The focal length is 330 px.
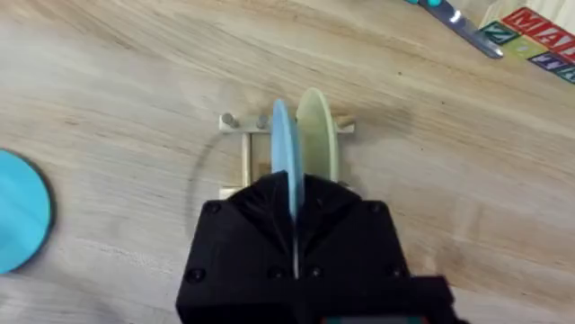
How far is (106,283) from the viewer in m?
0.31

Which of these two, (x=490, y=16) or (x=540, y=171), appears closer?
(x=490, y=16)

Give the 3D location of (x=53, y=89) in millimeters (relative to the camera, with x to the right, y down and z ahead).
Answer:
(-219, -62, 302)

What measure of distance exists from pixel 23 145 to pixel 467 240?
0.44 m

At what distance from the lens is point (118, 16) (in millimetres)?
307

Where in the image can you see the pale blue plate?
(282,153)

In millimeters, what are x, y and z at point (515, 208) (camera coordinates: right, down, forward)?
(233, 53, 342)

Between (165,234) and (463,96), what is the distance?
326mm

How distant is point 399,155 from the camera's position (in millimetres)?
331

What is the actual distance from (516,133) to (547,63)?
2.96 inches

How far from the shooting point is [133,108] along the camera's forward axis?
12.13 inches

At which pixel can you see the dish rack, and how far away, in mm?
(246, 153), 310 mm

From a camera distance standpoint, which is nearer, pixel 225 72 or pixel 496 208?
pixel 225 72

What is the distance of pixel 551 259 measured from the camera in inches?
13.60

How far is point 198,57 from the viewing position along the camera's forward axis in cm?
31.3

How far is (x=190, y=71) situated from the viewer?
1.026ft

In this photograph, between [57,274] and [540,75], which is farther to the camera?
[540,75]

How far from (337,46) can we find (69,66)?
0.829ft

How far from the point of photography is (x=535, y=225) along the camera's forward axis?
34.4cm
